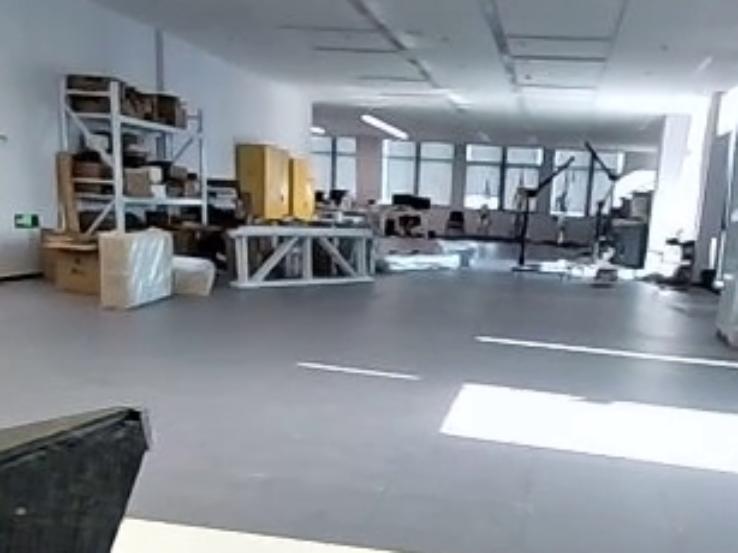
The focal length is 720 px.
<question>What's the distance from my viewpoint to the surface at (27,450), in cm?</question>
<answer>7.7</answer>
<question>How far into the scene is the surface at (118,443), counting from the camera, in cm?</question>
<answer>9.4</answer>
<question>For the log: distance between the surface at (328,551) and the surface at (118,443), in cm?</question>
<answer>47.3</answer>
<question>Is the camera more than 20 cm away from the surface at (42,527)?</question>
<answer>No</answer>
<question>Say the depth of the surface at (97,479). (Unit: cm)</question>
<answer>8.9</answer>
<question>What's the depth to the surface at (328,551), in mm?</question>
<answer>530</answer>
